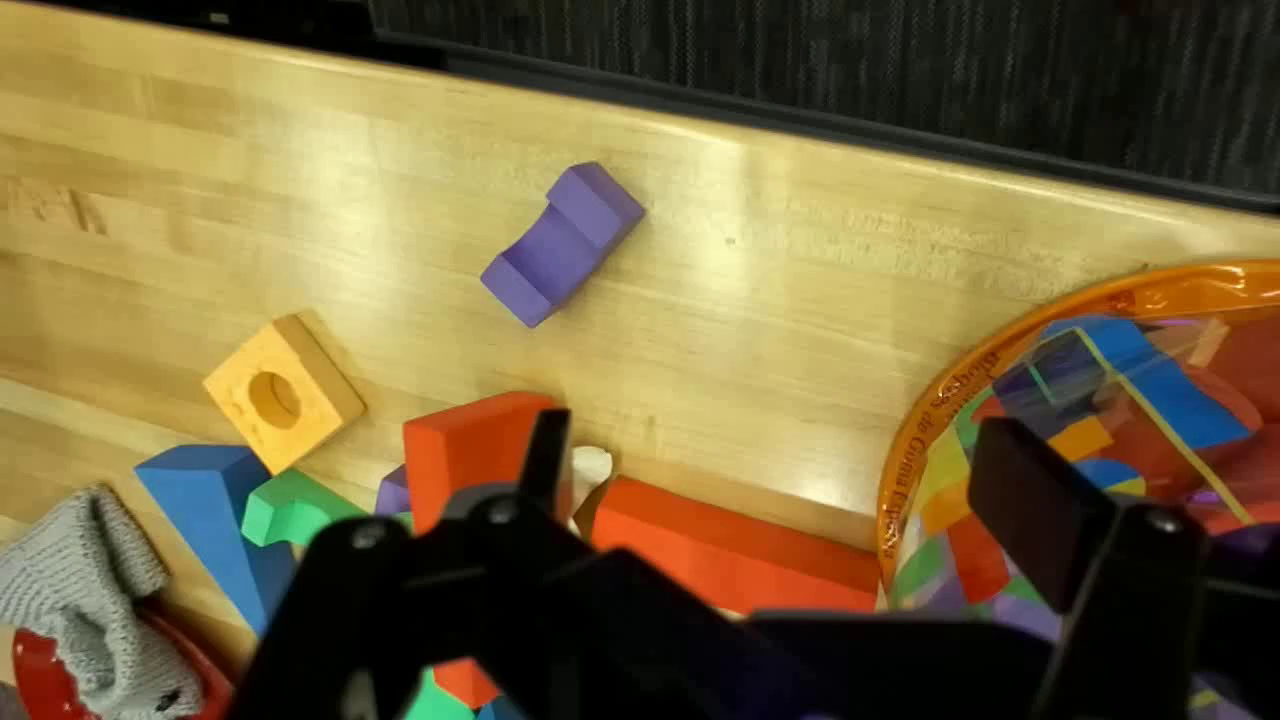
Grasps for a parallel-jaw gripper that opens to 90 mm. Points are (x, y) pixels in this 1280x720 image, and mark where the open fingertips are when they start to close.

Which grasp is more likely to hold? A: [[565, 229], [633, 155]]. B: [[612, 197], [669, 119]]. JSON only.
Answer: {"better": "A", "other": "finger_hits_object"}

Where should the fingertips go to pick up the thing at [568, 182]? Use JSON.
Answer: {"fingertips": [[581, 252], [636, 149]]}

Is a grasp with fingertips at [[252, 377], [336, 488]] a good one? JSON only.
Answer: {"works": false, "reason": "finger_hits_object"}

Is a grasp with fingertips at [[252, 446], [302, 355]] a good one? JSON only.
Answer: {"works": false, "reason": "finger_hits_object"}

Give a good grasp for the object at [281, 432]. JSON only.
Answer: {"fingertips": [[248, 334], [338, 444]]}

